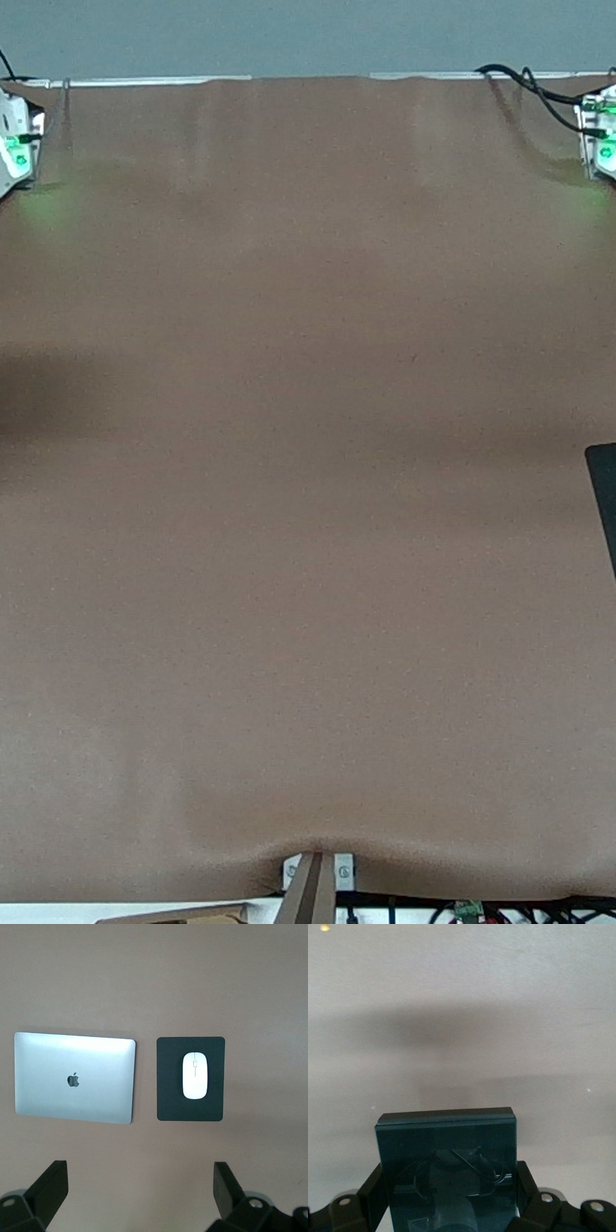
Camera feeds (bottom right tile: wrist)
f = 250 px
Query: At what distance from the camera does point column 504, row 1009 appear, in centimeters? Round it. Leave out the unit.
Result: 18
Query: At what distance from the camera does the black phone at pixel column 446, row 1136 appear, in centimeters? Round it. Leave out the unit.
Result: 13
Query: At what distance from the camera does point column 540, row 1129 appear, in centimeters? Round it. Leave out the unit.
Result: 21
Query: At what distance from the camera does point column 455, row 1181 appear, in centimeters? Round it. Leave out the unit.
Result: 13
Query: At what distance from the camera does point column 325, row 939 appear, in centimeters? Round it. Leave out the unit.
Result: 17
